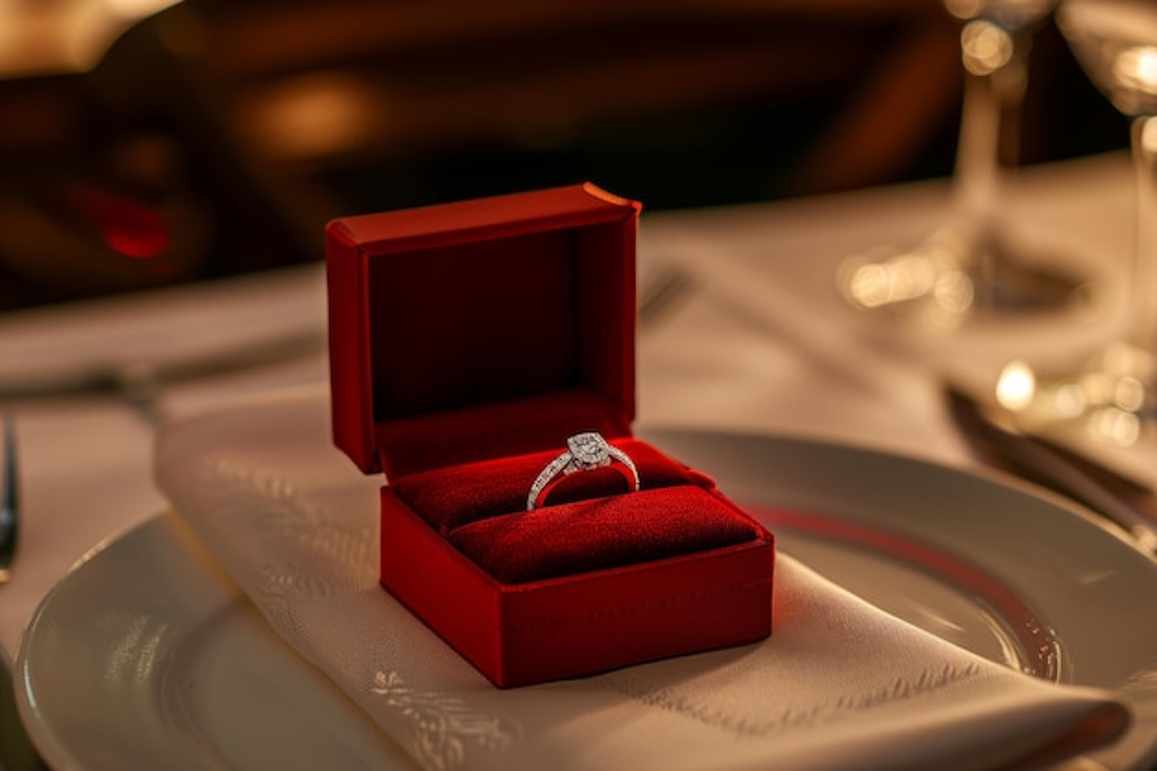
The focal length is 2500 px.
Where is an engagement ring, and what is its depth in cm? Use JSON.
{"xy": [581, 461], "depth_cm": 44.0}
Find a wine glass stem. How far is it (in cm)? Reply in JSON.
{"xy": [989, 130], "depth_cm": 69.6}
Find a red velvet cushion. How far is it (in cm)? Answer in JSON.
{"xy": [575, 513], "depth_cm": 42.5}
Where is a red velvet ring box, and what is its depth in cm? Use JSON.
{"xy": [499, 415], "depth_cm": 48.1}
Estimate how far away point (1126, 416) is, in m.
0.574
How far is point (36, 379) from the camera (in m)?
0.586
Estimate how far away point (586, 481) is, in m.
0.442
